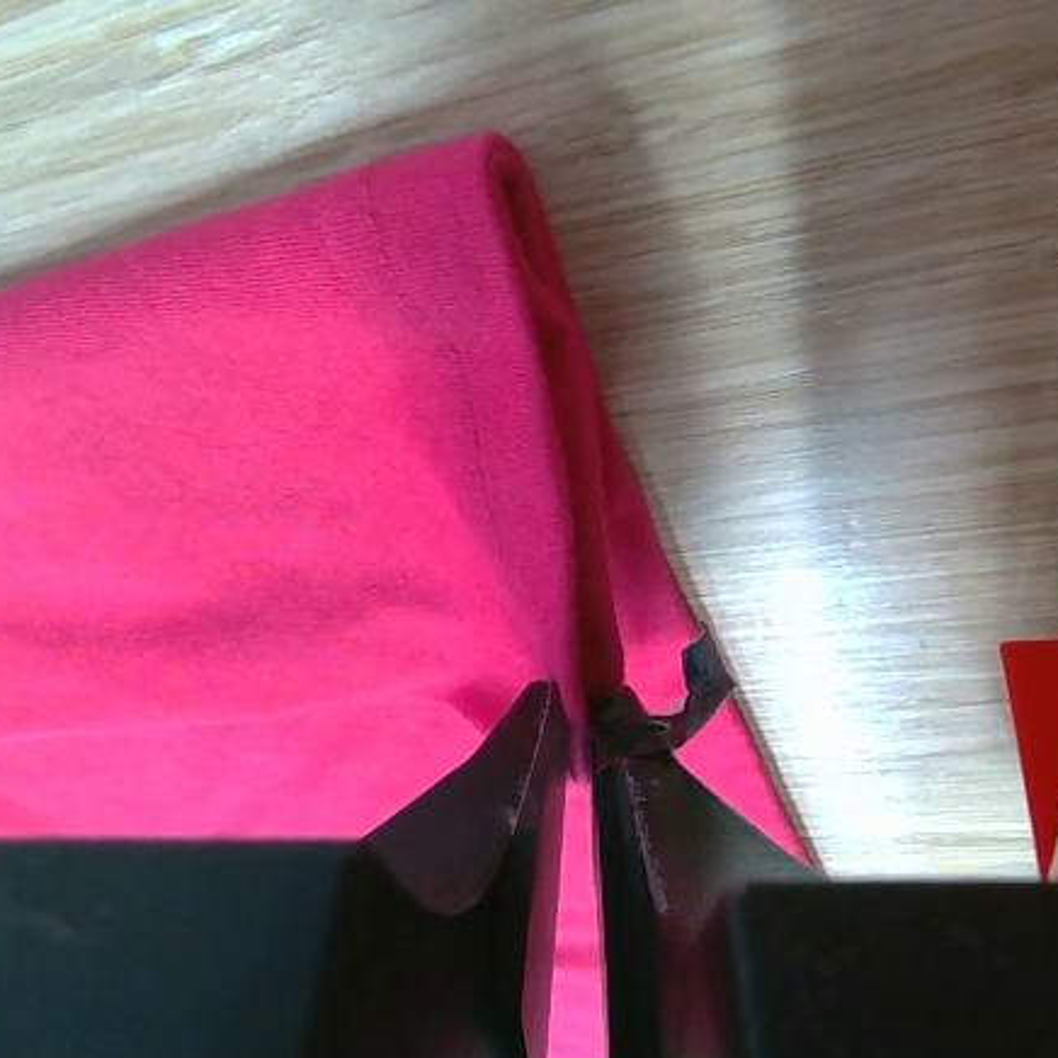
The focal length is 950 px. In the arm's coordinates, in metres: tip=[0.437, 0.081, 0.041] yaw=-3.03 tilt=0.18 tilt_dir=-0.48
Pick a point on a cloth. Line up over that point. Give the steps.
Cloth: at (209, 527)
Going straight down, the gripper lands at: (594, 607)
Gap right in the image ≈ -0.068 m
Gap up in the image ≈ 0.008 m
Image right, in the arm's axes = (cos(yaw), sin(yaw)) = (cos(-3.03), sin(-3.03)) = (-0.994, -0.111)
Image up, in the arm's axes = (-sin(yaw), cos(yaw)) = (0.111, -0.994)
Move = gap right × image right + gap up × image up = -0.068 × (-0.994, -0.111) + 0.008 × (0.111, -0.994) = (0.068, 0.000) m
Target = tip + move = (0.437, 0.081) + (0.068, 0.000) = (0.505, 0.081) m
Length of the move = √(0.068² + 0.000²) = 0.068 m
Lined up before the move (within 0.02 m)? 0.068 ≥ 0.02, so no
